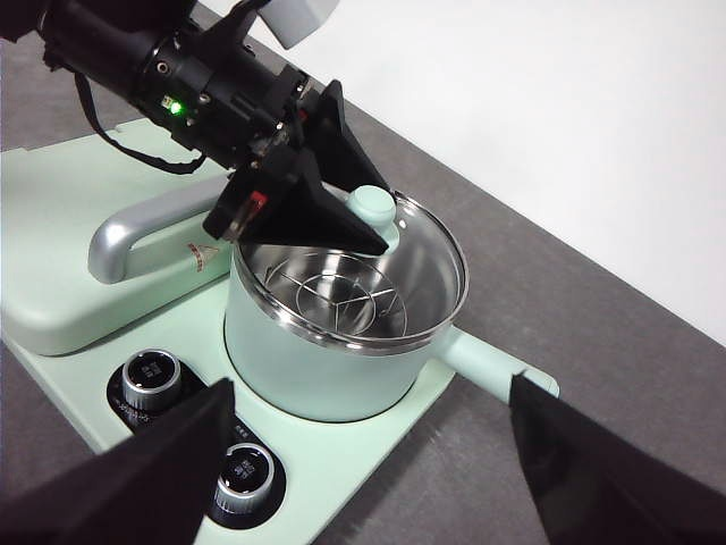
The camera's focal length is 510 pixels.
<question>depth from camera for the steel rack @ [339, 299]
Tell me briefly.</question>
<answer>Roughly 0.399 meters from the viewpoint.</answer>
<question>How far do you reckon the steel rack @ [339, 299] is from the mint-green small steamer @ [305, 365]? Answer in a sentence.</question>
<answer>That's roughly 0.103 meters.</answer>
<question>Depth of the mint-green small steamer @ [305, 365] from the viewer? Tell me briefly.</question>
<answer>Around 0.302 meters.</answer>
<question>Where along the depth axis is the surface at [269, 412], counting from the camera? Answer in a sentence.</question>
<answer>It's about 0.337 meters away.</answer>
